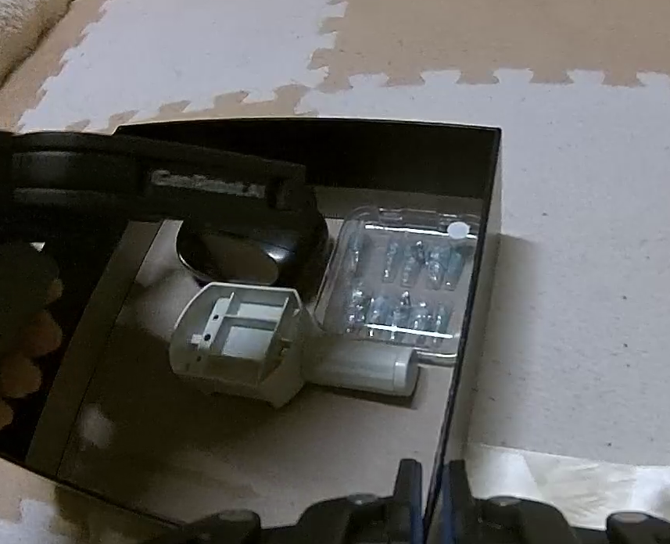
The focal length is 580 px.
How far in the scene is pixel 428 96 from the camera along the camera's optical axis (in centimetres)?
35.2

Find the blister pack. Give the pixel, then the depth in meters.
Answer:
(404, 277), 0.267 meters

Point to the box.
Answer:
(478, 257)

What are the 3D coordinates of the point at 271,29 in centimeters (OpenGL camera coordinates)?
(-5.7, 19.7, -44.5)

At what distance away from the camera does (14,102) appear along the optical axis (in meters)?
0.503

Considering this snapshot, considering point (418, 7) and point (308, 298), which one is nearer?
point (308, 298)

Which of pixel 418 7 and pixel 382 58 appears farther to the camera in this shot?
pixel 418 7

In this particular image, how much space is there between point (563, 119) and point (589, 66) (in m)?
0.062

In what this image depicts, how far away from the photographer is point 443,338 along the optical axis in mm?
246

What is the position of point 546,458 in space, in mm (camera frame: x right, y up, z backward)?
(82, -73, -210)

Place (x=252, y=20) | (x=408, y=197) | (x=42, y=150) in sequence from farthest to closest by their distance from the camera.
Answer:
(x=252, y=20) → (x=408, y=197) → (x=42, y=150)

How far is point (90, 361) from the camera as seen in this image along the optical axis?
0.284 m

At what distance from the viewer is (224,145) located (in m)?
0.283

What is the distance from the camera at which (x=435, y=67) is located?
368mm

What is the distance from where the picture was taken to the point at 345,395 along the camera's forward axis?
0.246 m

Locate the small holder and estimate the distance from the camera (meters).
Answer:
(236, 343), 0.258 meters

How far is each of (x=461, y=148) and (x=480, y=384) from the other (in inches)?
3.98

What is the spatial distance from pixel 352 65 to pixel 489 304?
0.704 feet

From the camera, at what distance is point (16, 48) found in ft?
1.759

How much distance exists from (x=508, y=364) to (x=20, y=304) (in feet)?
0.642
